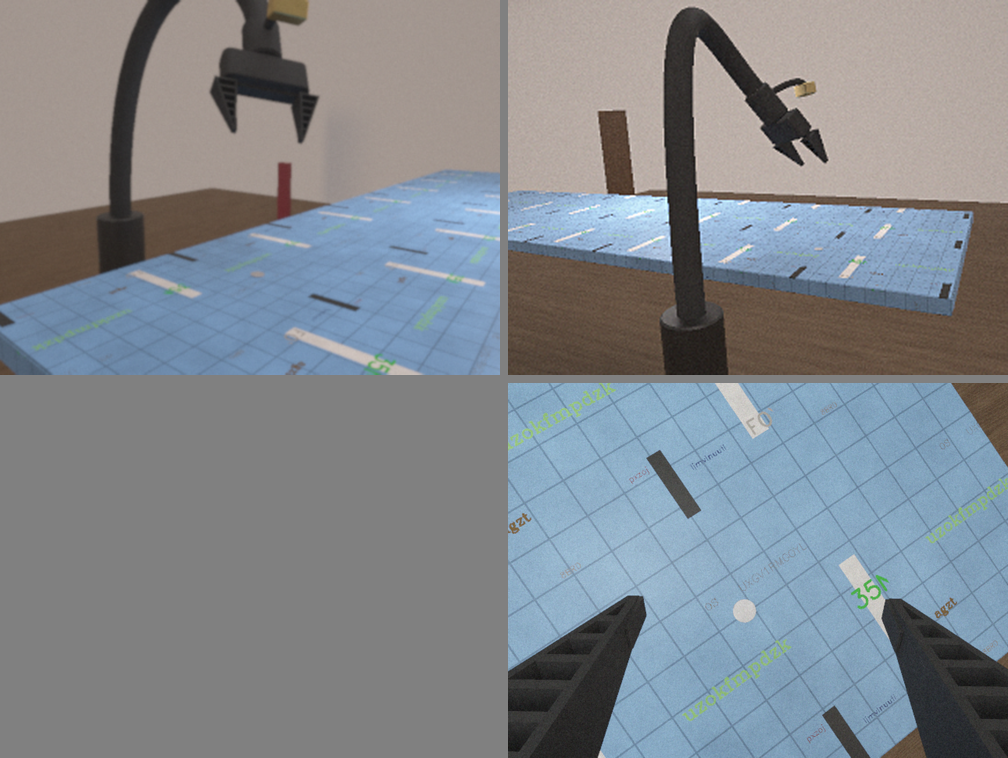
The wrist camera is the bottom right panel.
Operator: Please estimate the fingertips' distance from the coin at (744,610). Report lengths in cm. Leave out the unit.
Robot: 18
